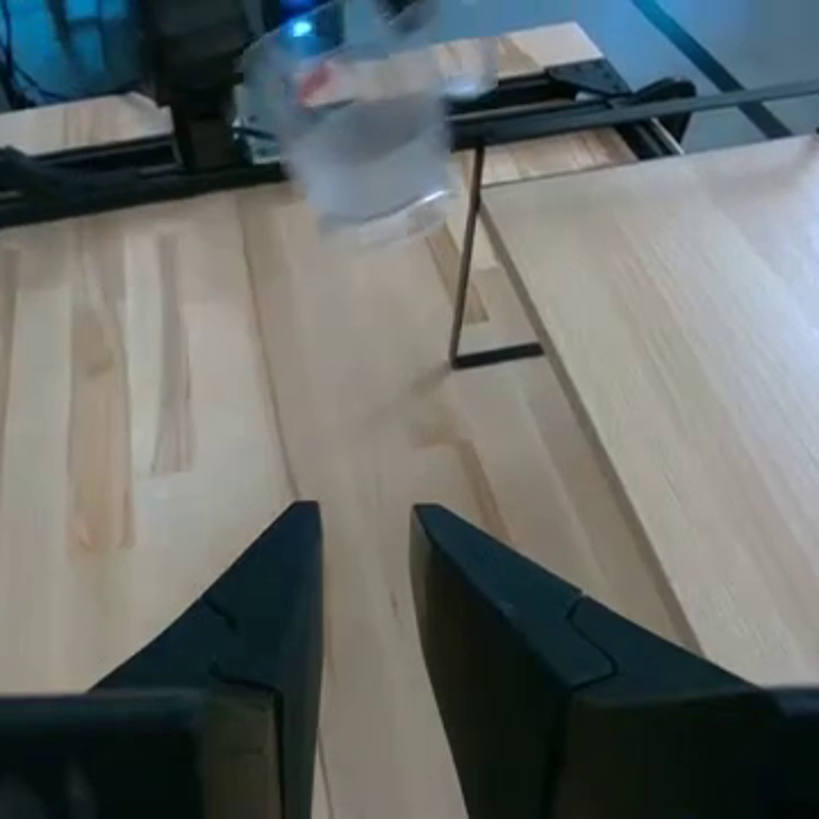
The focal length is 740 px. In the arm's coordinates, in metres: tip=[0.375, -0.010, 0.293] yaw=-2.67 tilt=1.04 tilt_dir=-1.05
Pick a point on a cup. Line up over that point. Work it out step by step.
Cup: at (351, 126)
Spot straight below the gripper: below the image
Error right in the image ≈ -0.002 m
Error up in the image ≈ 0.230 m
Image right, in the arm's axes = (cos(yaw), sin(yaw)) = (cos(-2.67), sin(-2.67)) = (-0.891, -0.454)
Image up, in the arm's axes = (-sin(yaw), cos(yaw)) = (0.454, -0.891)
Move = error right * image right + error up * image up = -0.002 * (-0.891, -0.454) + 0.230 * (0.454, -0.891) = (0.106, -0.204) m
Goal = tip + move = (0.375, -0.010) + (0.106, -0.204) = (0.481, -0.214) m
Distance to move = sqrt(0.106^2 + (-0.204)^2) = 0.230 m
Lined up to begin with (within 0.02 m)? 0.230 >= 0.02, so no
